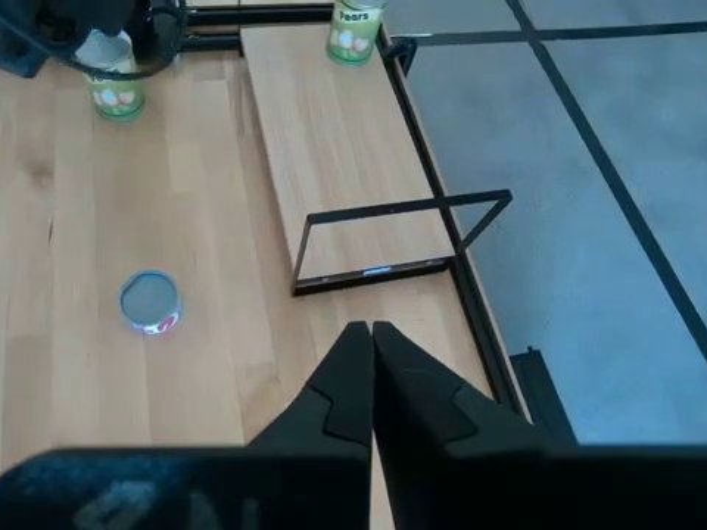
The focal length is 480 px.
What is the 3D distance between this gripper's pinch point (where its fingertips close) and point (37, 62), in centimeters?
46.2

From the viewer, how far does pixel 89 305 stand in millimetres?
518

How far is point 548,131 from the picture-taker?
2.008 m

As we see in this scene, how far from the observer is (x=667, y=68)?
92.51 inches

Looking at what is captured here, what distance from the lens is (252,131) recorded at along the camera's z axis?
0.663 m

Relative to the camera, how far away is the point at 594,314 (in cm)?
166.2

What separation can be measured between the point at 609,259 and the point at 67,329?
1.773 meters

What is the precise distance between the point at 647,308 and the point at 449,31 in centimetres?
141.8

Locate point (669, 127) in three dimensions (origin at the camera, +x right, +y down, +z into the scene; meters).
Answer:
(1.375, -0.603, 2.164)

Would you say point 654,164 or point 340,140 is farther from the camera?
point 654,164

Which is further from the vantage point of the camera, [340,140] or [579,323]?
[579,323]

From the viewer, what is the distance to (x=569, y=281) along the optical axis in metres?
1.696

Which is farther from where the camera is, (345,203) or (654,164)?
(654,164)

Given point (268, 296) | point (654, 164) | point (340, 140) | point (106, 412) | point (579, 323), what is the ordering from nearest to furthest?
point (106, 412) < point (268, 296) < point (340, 140) < point (579, 323) < point (654, 164)

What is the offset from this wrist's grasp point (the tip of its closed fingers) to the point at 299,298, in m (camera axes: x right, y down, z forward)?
(-0.068, 0.022, 0.463)

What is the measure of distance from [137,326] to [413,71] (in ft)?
5.969

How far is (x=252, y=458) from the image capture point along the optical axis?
0.033 meters

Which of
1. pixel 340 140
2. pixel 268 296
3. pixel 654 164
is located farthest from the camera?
pixel 654 164

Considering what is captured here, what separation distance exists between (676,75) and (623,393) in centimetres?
166.1

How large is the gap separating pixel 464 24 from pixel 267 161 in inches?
77.11

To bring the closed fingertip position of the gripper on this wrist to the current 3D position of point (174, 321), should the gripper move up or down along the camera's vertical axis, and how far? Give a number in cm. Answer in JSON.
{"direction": "down", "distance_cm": 4.6}

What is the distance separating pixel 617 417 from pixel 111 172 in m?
1.571

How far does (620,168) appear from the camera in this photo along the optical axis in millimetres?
1994

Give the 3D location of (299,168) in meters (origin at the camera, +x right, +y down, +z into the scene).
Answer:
(-0.069, -0.122, 0.597)

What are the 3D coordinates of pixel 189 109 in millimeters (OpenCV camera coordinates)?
(-235, -222, 659)

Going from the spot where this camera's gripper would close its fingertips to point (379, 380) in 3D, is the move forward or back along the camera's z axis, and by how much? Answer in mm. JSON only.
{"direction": "back", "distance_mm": 28}

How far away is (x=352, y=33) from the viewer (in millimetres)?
639
